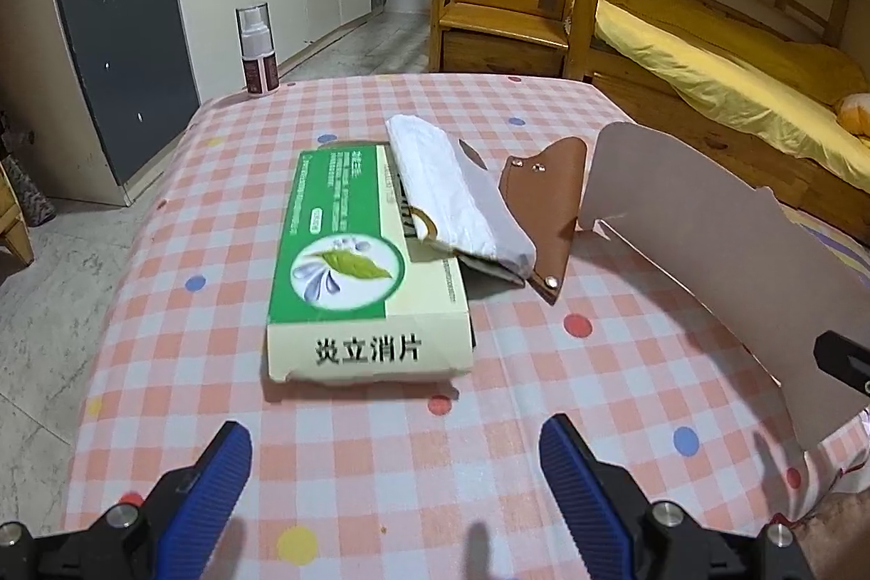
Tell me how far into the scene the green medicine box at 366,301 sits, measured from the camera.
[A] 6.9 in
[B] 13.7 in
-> A
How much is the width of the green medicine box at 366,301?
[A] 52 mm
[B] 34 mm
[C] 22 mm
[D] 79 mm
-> D
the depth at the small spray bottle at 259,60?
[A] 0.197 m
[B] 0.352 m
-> B
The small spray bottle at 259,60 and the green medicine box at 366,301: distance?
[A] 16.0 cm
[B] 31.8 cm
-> B
